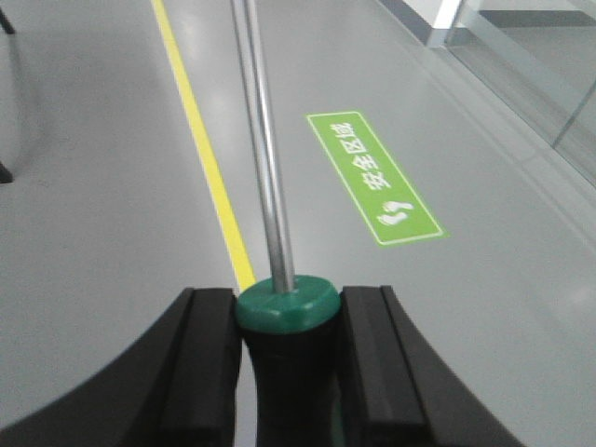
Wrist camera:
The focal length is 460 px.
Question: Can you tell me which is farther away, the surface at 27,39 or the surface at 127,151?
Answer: The surface at 27,39

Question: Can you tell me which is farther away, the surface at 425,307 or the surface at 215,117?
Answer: The surface at 215,117

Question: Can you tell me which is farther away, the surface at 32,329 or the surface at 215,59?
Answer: The surface at 215,59

